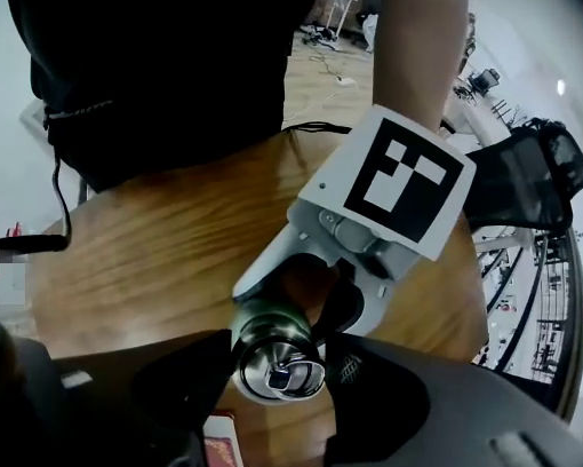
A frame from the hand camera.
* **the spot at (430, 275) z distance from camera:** 0.260 m.
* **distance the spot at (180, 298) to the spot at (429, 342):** 0.412 m.
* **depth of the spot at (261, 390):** 0.075 m.
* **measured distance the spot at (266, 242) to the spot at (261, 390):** 0.165 m.
